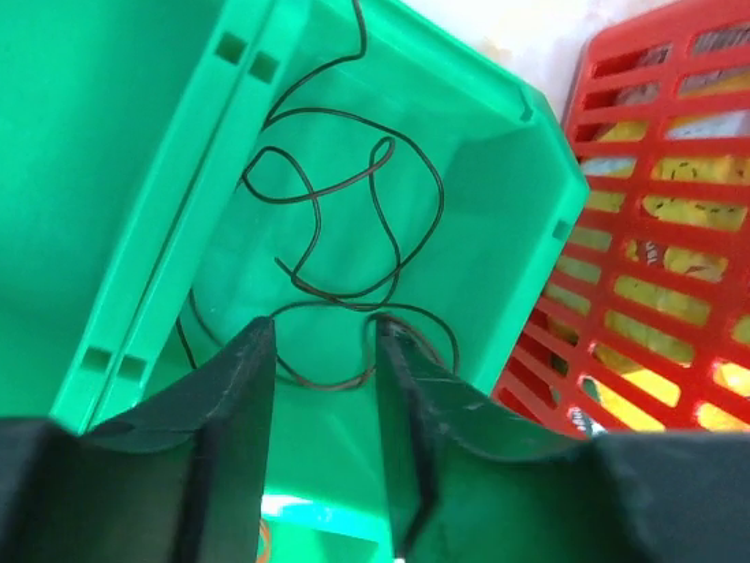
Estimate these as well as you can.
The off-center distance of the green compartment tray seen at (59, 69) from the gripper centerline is 96 mm left.
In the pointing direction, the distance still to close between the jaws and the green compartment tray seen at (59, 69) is 94 mm.
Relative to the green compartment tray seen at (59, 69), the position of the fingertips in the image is lower.
